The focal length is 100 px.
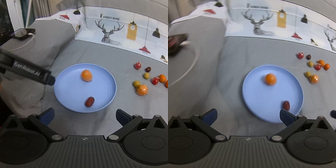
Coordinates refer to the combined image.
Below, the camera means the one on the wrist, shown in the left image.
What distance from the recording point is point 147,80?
1.109ft

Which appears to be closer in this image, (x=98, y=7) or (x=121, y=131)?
(x=121, y=131)

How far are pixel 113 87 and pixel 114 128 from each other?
0.428 ft

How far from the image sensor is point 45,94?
30.9 centimetres

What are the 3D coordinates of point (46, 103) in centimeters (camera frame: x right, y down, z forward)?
(-12.1, 6.2, 28.9)

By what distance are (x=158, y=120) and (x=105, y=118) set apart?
0.638 ft

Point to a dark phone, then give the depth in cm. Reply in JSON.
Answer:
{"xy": [23, 32], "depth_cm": 30.5}

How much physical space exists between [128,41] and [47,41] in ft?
1.517

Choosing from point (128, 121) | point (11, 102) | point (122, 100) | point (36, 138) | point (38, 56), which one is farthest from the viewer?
point (38, 56)

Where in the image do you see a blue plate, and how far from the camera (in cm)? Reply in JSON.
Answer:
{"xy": [102, 93], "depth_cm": 30.5}

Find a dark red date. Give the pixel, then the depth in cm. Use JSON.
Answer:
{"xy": [89, 102], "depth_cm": 27.2}

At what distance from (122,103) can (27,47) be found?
1.215 feet

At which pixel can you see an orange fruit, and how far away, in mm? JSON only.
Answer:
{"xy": [86, 75], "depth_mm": 325}

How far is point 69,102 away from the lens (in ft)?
0.941

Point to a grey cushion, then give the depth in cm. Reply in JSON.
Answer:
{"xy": [34, 51], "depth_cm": 29.9}

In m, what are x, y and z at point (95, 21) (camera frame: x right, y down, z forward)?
(0.076, -0.421, 0.554)

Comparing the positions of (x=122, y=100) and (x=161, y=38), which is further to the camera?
(x=161, y=38)

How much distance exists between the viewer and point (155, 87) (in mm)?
314

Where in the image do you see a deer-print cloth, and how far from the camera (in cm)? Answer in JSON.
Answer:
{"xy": [124, 30], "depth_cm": 51.4}

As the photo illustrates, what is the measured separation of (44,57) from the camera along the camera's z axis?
13.25 inches

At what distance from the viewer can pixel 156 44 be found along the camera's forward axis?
45.4 centimetres

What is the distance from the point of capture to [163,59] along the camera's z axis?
0.423m

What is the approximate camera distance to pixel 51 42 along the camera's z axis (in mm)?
354
